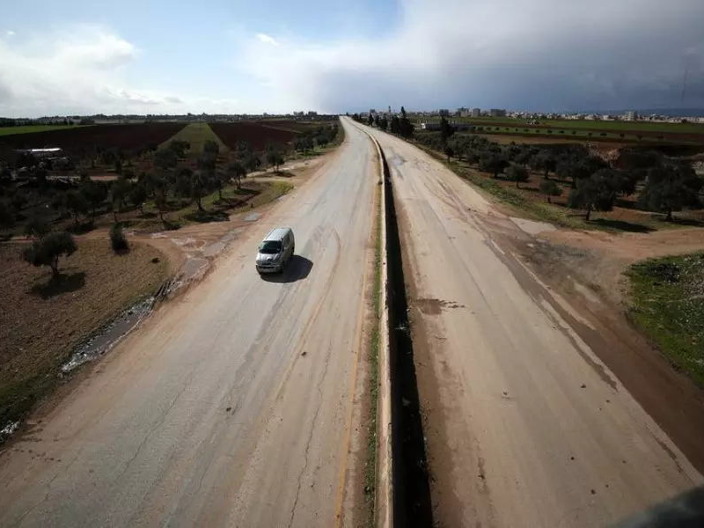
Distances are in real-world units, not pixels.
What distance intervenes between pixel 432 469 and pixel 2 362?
51.4 ft

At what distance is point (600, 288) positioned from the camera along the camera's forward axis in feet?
65.8

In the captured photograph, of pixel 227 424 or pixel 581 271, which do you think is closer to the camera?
pixel 227 424

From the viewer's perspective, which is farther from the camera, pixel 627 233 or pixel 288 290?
pixel 627 233

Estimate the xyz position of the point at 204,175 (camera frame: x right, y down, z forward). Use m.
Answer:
(-15.89, -9.55, 43.80)

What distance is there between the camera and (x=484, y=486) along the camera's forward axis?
9623mm

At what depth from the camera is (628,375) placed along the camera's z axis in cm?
1364

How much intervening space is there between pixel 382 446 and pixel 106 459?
23.2 feet

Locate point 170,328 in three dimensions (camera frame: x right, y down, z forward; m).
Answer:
(-7.52, 2.67, 16.79)

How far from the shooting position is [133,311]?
1860 cm

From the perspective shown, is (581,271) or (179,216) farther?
(179,216)

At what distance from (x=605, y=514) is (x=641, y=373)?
6.59 m

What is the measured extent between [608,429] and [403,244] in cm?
1728

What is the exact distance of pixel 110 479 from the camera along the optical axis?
32.1ft

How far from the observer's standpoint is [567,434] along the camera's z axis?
11.1 m

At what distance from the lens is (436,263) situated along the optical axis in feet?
77.1

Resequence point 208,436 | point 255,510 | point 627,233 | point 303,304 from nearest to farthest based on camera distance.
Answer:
point 255,510, point 208,436, point 303,304, point 627,233

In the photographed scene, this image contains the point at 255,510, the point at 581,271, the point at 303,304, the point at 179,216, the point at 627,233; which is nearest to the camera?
the point at 255,510

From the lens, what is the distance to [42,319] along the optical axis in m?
18.1

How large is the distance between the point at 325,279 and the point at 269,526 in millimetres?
13667

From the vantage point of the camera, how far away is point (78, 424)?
38.2 feet

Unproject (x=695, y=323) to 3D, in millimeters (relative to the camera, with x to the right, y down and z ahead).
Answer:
(13798, 2380, 16498)

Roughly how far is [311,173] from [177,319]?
4270 centimetres
